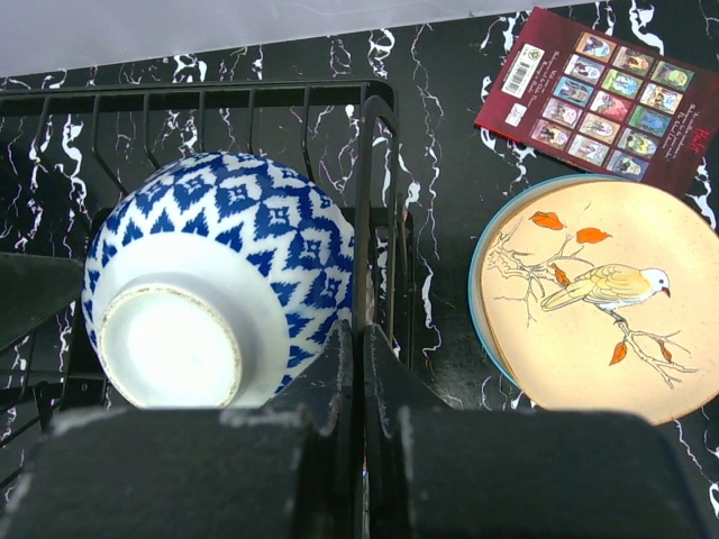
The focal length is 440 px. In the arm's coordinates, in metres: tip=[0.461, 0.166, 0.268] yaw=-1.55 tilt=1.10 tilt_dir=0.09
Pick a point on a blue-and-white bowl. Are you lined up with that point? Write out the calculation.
Blue-and-white bowl: at (218, 268)
Spot straight below the gripper: (401, 358)
Gap right in the picture ≈ -0.039 m
Gap up in the picture ≈ 0.017 m
Picture right, in the arm's axes = (cos(yaw), sin(yaw)) = (cos(-1.55), sin(-1.55)) = (0.021, -1.000)
Picture up, in the arm's axes = (-sin(yaw), cos(yaw)) = (1.000, 0.021)
Move = gap right * picture right + gap up * picture up = -0.039 * (0.021, -1.000) + 0.017 * (1.000, 0.021) = (0.016, 0.039) m
Goal = tip + move = (0.461, 0.166) + (0.016, 0.039) = (0.477, 0.205) m
Distance to move = sqrt(0.016^2 + 0.039^2) = 0.042 m
Lined up (within 0.02 m)? 0.042 >= 0.02, so no
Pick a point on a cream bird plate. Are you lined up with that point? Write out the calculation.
Cream bird plate: at (600, 275)
Spot straight below the gripper: (401, 358)
Gap right in the picture ≈ 0.169 m
Gap up in the picture ≈ 0.065 m
Picture right, in the arm's axes = (cos(yaw), sin(yaw)) = (cos(-1.55), sin(-1.55)) = (0.021, -1.000)
Picture up, in the arm's axes = (-sin(yaw), cos(yaw)) = (1.000, 0.021)
Move = gap right * picture right + gap up * picture up = 0.169 * (0.021, -1.000) + 0.065 * (1.000, 0.021) = (0.069, -0.168) m
Goal = tip + move = (0.461, 0.166) + (0.069, -0.168) = (0.530, -0.002) m
Distance to move = sqrt(0.069^2 + (-0.168)^2) = 0.182 m
Lined up (within 0.02 m)? 0.182 >= 0.02, so no
